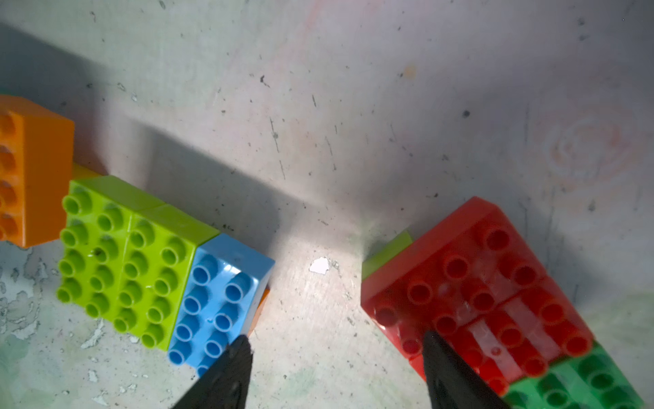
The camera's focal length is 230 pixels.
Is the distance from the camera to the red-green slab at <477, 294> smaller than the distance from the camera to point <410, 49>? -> yes
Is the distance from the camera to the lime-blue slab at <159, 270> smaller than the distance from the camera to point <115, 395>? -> yes
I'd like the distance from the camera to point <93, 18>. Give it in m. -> 0.128 m.
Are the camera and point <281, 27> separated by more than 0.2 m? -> no
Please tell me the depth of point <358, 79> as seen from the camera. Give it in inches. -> 4.5 in or so.
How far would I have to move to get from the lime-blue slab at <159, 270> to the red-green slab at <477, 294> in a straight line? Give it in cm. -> Just about 13.6 cm.
